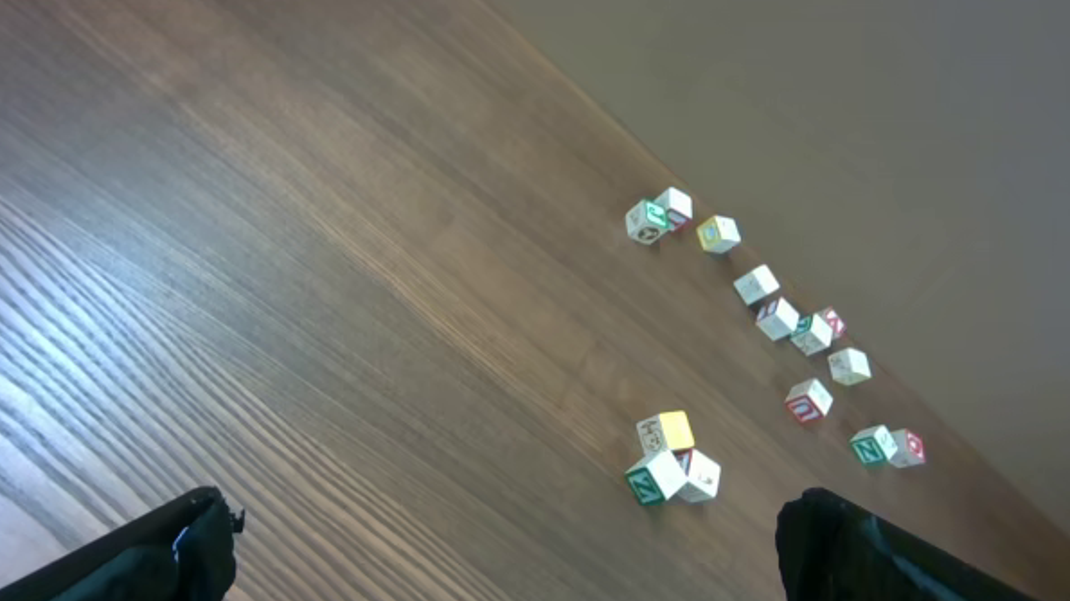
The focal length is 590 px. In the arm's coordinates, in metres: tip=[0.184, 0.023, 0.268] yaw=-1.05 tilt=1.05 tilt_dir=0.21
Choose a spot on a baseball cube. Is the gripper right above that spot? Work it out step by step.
Baseball cube: at (657, 479)
Spot straight below the gripper: (263, 599)
Offset right in the picture ~ 0.260 m
Offset up in the picture ~ 0.090 m
Picture right, in the arm's axes = (cos(yaw), sin(yaw)) = (cos(-1.05), sin(-1.05)) = (0.498, -0.867)
Picture up, in the arm's axes = (-sin(yaw), cos(yaw)) = (0.867, 0.498)
Move = offset right * picture right + offset up * picture up = 0.260 * (0.498, -0.867) + 0.090 * (0.867, 0.498) = (0.208, -0.181) m
Target = tip + move = (0.184, 0.023) + (0.208, -0.181) = (0.392, -0.158) m
Distance to move = sqrt(0.208**2 + (-0.181)**2) = 0.276 m
Lined up (within 0.02 m)? 0.276 >= 0.02, so no
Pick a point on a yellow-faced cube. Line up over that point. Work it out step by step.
Yellow-faced cube: at (666, 430)
Spot straight below the gripper: (263, 599)
Offset right in the picture ~ 0.274 m
Offset up in the picture ~ 0.130 m
Picture right, in the arm's axes = (cos(yaw), sin(yaw)) = (cos(-1.05), sin(-1.05)) = (0.498, -0.867)
Picture up, in the arm's axes = (-sin(yaw), cos(yaw)) = (0.867, 0.498)
Move = offset right * picture right + offset up * picture up = 0.274 * (0.498, -0.867) + 0.130 * (0.867, 0.498) = (0.249, -0.173) m
Target = tip + move = (0.184, 0.023) + (0.249, -0.173) = (0.433, -0.150) m
Distance to move = sqrt(0.249**2 + (-0.173)**2) = 0.303 m
Lined up before the move (within 0.02 m)? 0.303 >= 0.02, so no
